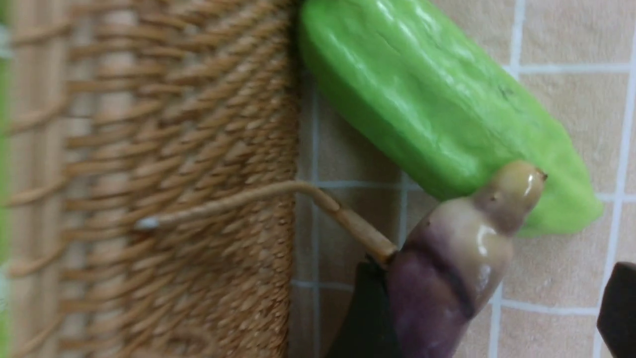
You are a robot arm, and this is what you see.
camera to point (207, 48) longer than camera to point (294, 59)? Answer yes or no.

No.

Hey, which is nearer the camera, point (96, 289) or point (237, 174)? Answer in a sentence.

Point (96, 289) is nearer the lens.

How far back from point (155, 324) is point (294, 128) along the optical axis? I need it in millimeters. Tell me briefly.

About 82 mm.

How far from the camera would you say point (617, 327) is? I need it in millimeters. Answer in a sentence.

That's 96 mm.

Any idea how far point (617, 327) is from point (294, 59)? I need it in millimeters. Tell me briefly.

About 133 mm, straight-line.

